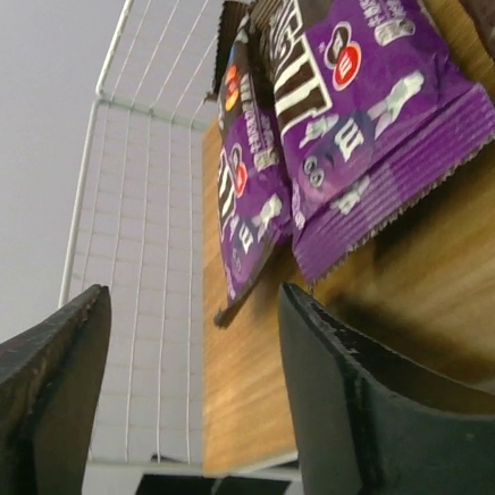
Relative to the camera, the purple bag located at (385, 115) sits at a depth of 10.8 cm.
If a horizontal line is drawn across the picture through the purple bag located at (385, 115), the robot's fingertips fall below it.
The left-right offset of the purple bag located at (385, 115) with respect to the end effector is 4.3 cm right.
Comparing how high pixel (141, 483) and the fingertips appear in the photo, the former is lower.
